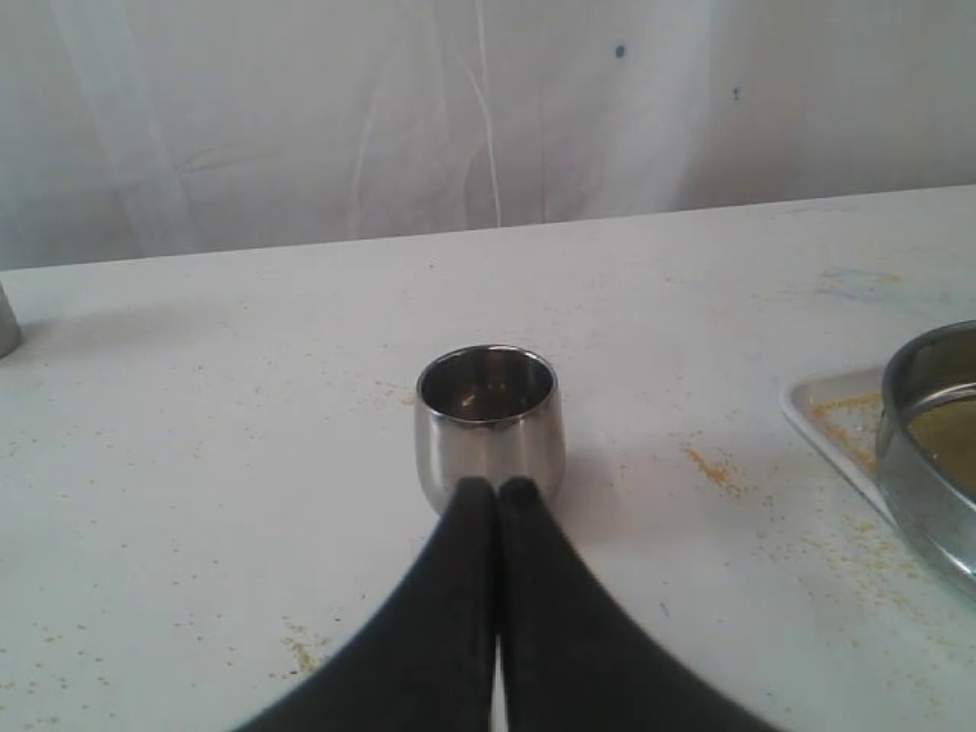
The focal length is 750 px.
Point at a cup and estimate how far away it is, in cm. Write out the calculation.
Position in the image: (491, 426)
Edge pixels: (415, 433), (561, 419)
Size in pixels = sqrt((561 - 415)^2 + (433 - 419)^2) = 147 px
Physical size: about 6.8 cm
Depth = focal length * physical size / size in pixels = 750 * 6.8 / 147 = 34.7 cm
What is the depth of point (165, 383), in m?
0.518
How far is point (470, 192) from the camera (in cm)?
77.8
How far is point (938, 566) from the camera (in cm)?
32.9
